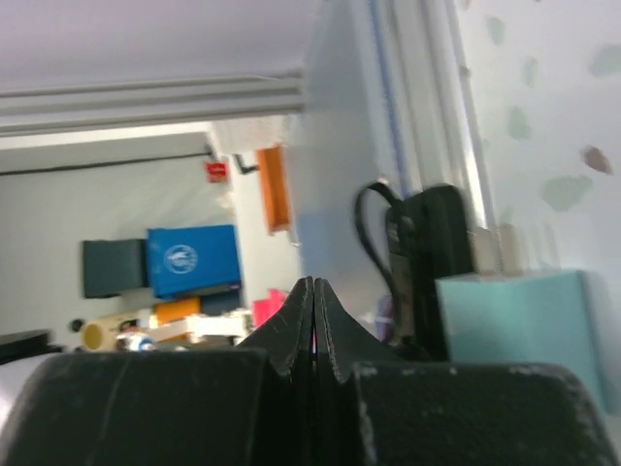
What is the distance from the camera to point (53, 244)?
2004 mm

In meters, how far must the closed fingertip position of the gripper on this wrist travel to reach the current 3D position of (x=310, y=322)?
0.053

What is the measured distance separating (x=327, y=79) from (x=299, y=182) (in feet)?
0.719

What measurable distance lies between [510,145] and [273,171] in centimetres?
70.1

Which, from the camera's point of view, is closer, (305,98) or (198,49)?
(198,49)

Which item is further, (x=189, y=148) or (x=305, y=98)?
(x=189, y=148)

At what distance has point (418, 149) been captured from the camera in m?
0.182

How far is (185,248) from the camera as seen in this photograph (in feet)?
6.130

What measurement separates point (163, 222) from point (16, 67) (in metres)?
1.824

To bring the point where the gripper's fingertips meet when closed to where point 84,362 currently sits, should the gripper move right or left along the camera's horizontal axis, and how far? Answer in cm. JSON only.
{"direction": "left", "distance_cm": 1.9}

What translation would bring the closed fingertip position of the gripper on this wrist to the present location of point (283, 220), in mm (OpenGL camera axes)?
(-71, 56, -661)

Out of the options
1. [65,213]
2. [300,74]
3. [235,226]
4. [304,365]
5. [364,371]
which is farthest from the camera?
[65,213]

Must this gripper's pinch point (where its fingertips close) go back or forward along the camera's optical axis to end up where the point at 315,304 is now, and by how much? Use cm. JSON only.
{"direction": "back", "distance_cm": 3.8}

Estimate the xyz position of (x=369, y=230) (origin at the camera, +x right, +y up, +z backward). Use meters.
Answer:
(0.036, 0.006, -0.271)

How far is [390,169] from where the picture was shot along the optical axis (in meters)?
0.211

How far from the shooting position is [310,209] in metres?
0.491

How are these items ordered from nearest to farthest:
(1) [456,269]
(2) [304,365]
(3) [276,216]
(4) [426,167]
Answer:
(2) [304,365]
(1) [456,269]
(4) [426,167]
(3) [276,216]

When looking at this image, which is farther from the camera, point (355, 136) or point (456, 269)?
point (355, 136)

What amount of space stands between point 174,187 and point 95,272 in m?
0.595

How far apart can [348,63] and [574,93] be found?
0.196 meters

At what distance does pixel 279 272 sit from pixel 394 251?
1546 millimetres

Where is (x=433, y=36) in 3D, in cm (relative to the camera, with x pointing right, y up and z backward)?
(4.8, 8.4, -15.7)

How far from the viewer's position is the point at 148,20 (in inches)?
12.16

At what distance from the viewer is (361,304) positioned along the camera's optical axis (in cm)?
32.2

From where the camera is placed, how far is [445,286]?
0.400 feet

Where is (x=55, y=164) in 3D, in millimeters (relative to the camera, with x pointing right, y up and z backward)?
(-1447, 410, -2081)

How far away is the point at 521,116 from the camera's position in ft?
0.385
